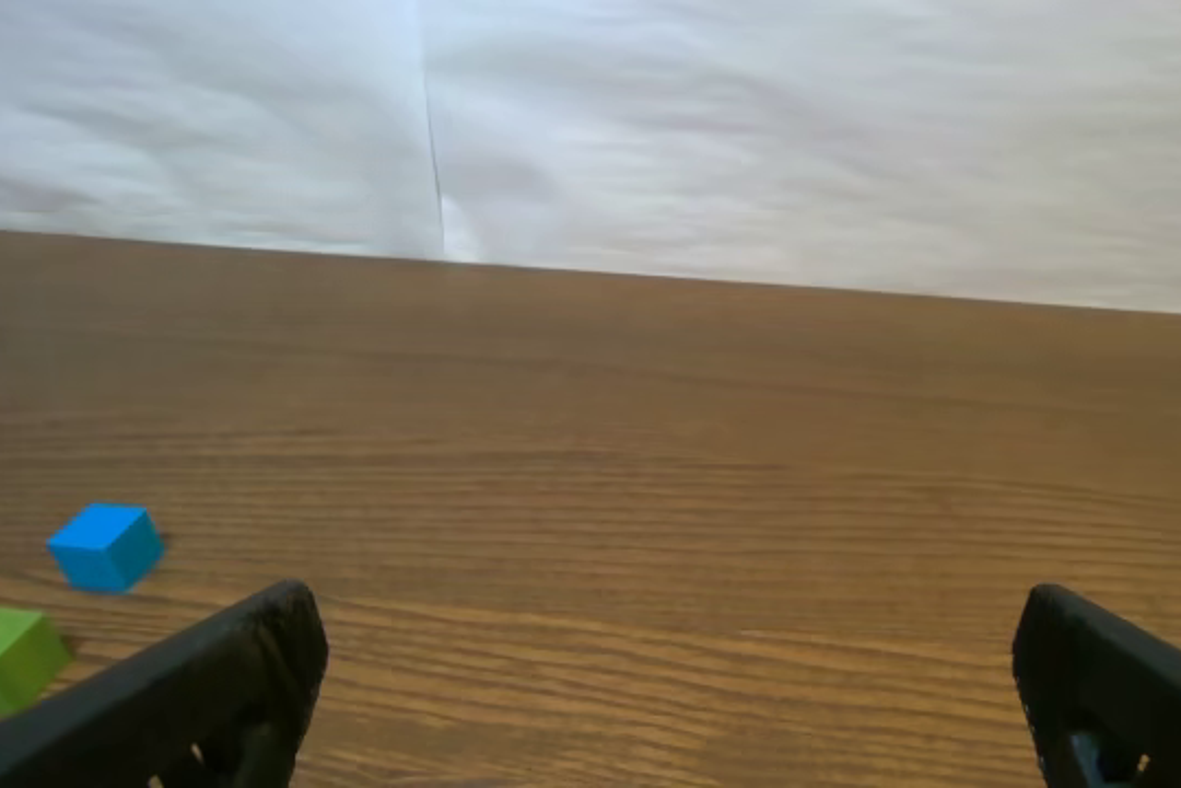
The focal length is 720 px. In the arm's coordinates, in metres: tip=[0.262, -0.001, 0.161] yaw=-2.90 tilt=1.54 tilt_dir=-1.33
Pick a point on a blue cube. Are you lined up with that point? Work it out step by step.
Blue cube: pixel (106, 548)
Spot straight below the gripper: below the picture
Gap right in the picture: about -0.236 m
Gap up in the picture: about 0.153 m
Picture right, in the arm's axes = (cos(yaw), sin(yaw)) = (cos(-2.90), sin(-2.90)) = (-0.971, -0.239)
Picture up, in the arm's axes = (-sin(yaw), cos(yaw)) = (0.239, -0.971)
Move = gap right * picture right + gap up * picture up = -0.236 * (-0.971, -0.239) + 0.153 * (0.239, -0.971) = (0.266, -0.092) m
Target = tip + move = (0.262, -0.001) + (0.266, -0.092) = (0.528, -0.093) m
Distance to move = sqrt(0.266^2 + (-0.092)^2) = 0.281 m
Lined up (within 0.02 m)? 0.281 >= 0.02, so no
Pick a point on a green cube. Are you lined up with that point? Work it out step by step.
Green cube: pixel (18, 646)
Spot straight below the gripper: below the picture
Gap right in the picture: about -0.231 m
Gap up in the picture: about 0.102 m
Picture right, in the arm's axes = (cos(yaw), sin(yaw)) = (cos(-2.90), sin(-2.90)) = (-0.971, -0.239)
Picture up, in the arm's axes = (-sin(yaw), cos(yaw)) = (0.239, -0.971)
Move = gap right * picture right + gap up * picture up = -0.231 * (-0.971, -0.239) + 0.102 * (0.239, -0.971) = (0.249, -0.044) m
Target = tip + move = (0.262, -0.001) + (0.249, -0.044) = (0.511, -0.045) m
Distance to move = sqrt(0.249^2 + (-0.044)^2) = 0.253 m
Lined up (within 0.02 m)? 0.253 >= 0.02, so no
